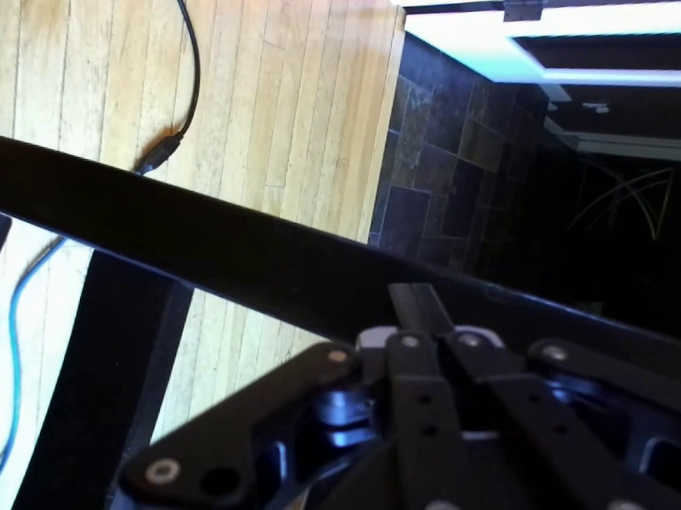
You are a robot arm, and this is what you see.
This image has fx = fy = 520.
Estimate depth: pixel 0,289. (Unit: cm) It's 73.6 cm away.
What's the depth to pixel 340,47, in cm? About 120.9 cm.
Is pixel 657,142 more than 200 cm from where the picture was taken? yes
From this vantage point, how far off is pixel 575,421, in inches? Roughly 3.6 in from the viewpoint.
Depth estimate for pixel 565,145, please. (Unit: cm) About 405.5 cm.
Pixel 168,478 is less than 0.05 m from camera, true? no
